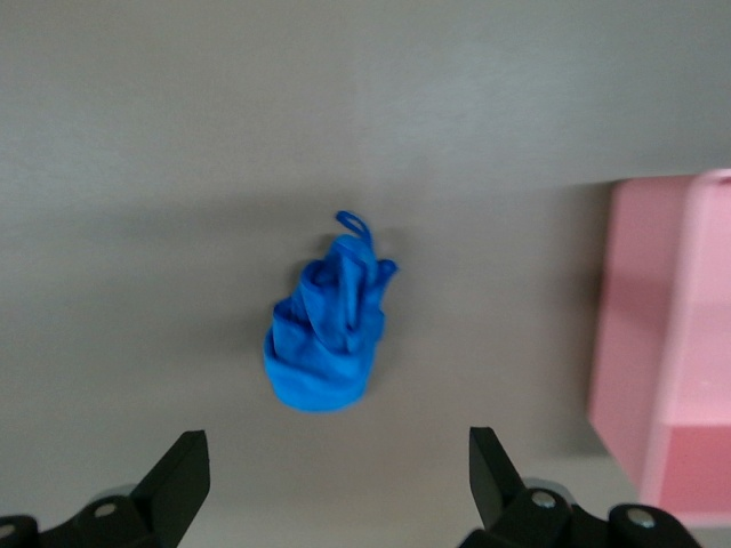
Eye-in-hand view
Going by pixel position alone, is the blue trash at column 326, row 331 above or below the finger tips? The blue trash at column 326, row 331 appears above the finger tips in the photo.
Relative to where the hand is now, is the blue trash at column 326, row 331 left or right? Going by the photo, left.
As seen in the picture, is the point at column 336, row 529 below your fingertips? Yep.
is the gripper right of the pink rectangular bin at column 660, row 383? Nope
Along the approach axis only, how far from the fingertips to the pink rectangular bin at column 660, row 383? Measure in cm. Approx. 12.1 cm.
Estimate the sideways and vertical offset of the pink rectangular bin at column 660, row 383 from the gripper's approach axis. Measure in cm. It's 20.5 cm right and 2.5 cm down.
